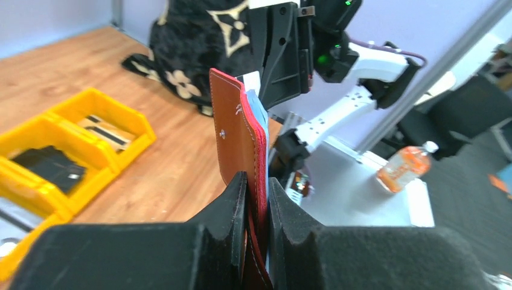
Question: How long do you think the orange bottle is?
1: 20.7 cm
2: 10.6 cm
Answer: 1

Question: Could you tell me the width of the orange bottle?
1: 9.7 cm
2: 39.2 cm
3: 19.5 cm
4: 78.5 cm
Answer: 1

